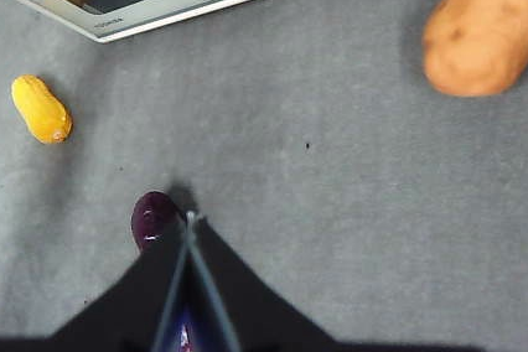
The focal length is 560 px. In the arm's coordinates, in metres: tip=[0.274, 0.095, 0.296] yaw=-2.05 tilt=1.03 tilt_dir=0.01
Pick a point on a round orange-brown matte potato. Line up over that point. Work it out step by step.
Round orange-brown matte potato: at (485, 30)
Spot straight below the gripper: (486, 348)
Error right in the image ≈ 0.052 m
Error up in the image ≈ 0.168 m
Image right, in the arm's axes = (cos(yaw), sin(yaw)) = (cos(-2.05), sin(-2.05)) = (-0.461, -0.887)
Image up, in the arm's axes = (-sin(yaw), cos(yaw)) = (0.887, -0.461)
Move = error right * image right + error up * image up = 0.052 * (-0.461, -0.887) + 0.168 * (0.887, -0.461) = (0.125, -0.124) m
Goal = tip + move = (0.274, 0.095) + (0.125, -0.124) = (0.399, -0.029) m
Length of the move = sqrt(0.125^2 + (-0.124)^2) = 0.176 m
Lined up before the move (within 0.02 m)? 0.176 >= 0.02, so no
